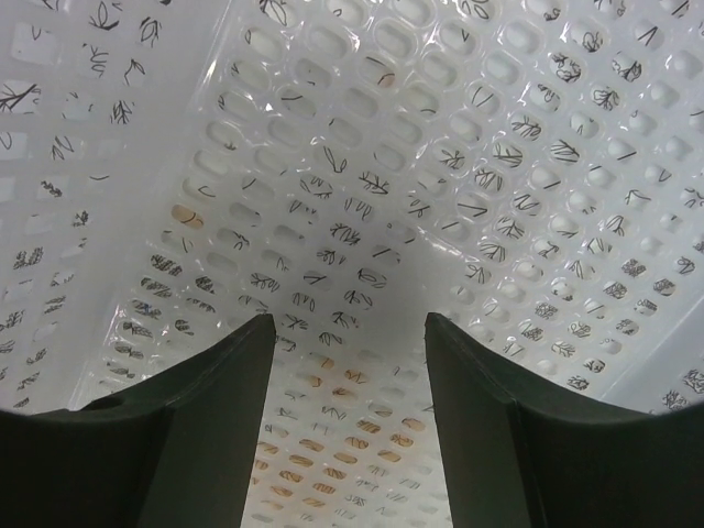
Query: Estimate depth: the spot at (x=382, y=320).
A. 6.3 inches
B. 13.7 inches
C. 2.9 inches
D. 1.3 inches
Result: A. 6.3 inches
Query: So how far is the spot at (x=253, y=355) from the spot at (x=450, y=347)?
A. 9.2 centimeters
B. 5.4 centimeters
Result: B. 5.4 centimeters
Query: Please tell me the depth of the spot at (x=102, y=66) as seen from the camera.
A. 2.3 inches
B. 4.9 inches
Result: B. 4.9 inches
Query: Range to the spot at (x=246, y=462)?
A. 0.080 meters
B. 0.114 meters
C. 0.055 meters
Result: B. 0.114 meters
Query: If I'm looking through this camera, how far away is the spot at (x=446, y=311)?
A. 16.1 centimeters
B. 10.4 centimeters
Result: A. 16.1 centimeters
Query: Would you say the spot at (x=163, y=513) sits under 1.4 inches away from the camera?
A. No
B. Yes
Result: A. No
